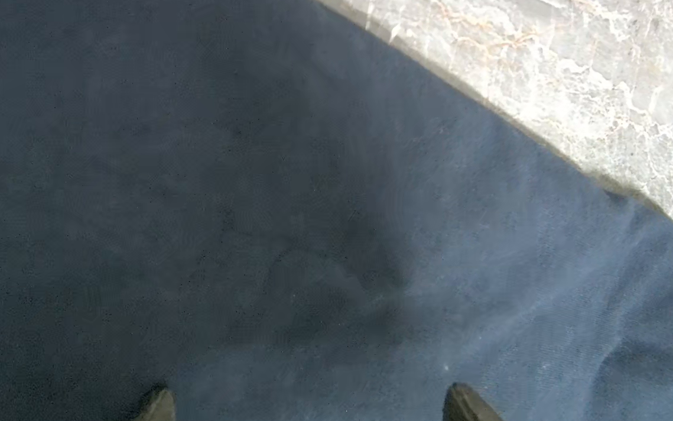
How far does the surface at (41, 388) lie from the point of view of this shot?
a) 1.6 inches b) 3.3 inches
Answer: b
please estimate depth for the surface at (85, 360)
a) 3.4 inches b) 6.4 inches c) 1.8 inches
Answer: a
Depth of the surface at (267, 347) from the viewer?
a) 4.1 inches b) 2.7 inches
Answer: a
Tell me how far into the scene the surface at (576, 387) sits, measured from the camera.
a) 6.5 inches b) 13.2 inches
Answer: a
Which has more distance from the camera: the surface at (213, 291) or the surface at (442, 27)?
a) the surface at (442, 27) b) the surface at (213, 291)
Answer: a
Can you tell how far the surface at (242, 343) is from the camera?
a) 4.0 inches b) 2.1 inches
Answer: a
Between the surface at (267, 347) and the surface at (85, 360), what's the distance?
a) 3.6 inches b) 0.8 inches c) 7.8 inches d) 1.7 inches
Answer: d
